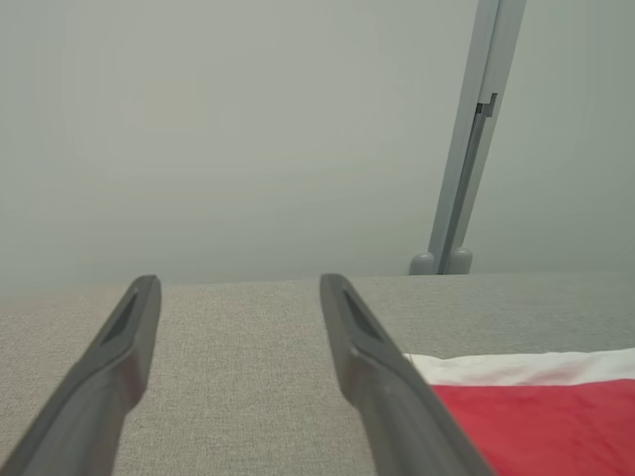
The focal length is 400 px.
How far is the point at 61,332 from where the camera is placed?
1.045ft

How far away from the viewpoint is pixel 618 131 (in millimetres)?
715

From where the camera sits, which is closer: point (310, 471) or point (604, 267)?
point (310, 471)

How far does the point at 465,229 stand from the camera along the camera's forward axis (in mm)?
763

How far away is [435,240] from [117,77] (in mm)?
579

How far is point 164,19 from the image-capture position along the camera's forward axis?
52.3 cm

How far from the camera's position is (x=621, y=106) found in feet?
2.283

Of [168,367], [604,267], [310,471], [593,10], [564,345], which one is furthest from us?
[604,267]

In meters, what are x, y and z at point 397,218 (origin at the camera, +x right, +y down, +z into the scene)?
(0.132, -0.032, 0.717)

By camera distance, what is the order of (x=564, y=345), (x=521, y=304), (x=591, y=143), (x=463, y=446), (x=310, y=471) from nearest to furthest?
(x=463, y=446) → (x=310, y=471) → (x=564, y=345) → (x=521, y=304) → (x=591, y=143)

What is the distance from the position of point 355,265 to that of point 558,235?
367mm

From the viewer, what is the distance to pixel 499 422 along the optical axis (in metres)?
0.237

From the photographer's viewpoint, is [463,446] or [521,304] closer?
[463,446]

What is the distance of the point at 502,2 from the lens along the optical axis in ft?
1.979

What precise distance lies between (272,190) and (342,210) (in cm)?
12.4

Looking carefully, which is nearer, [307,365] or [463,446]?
[463,446]

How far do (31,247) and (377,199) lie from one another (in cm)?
59.3

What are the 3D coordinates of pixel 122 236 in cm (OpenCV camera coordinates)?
(-32.7, -0.3, 64.3)

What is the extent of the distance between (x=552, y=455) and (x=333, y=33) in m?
0.537

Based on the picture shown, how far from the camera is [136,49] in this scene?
0.531 metres

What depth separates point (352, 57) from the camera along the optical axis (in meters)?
0.590

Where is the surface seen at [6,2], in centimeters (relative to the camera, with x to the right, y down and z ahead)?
(-40.4, -31.2, 47.2)

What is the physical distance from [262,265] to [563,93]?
0.536m
